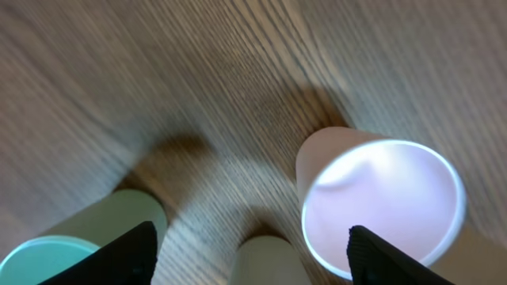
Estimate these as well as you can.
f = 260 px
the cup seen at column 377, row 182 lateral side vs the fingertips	Right.
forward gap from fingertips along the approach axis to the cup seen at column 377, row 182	8.2 cm.
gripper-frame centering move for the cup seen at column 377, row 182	8.8 cm right and 3.4 cm down.
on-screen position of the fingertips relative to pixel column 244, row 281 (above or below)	Above.
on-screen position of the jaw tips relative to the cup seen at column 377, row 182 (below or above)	Below.
